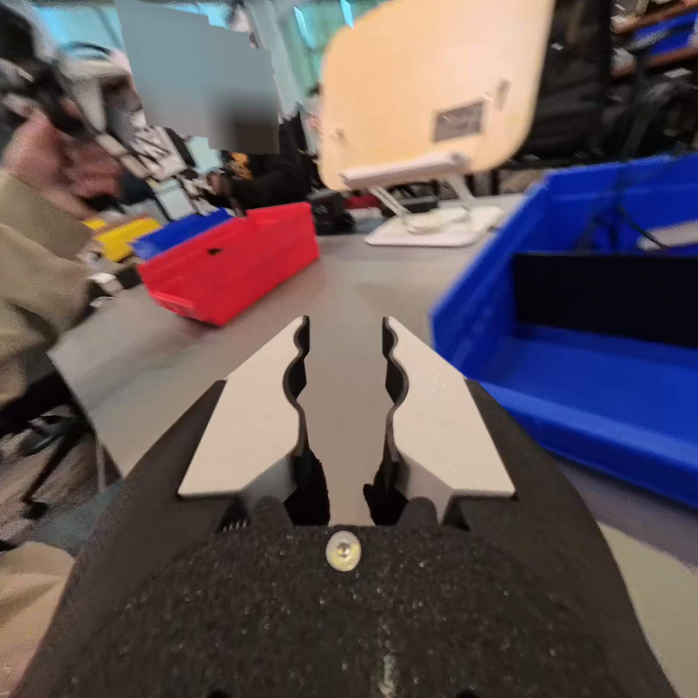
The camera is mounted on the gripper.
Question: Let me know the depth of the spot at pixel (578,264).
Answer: The range from the camera to the spot at pixel (578,264) is 0.234 m.

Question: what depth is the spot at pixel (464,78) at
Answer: The range from the camera to the spot at pixel (464,78) is 0.382 m.

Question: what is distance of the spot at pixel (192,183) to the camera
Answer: The estimated depth of the spot at pixel (192,183) from the camera is 1.480 m.

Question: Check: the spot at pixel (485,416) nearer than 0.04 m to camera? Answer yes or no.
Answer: No.

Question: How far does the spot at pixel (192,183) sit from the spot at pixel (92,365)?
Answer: The straight-line distance between the spot at pixel (92,365) and the spot at pixel (192,183) is 1.334 m.

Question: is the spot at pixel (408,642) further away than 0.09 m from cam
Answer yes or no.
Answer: No.

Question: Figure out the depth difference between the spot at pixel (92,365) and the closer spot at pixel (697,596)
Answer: The difference in camera distance, the spot at pixel (92,365) minus the spot at pixel (697,596), is 0.385 m.

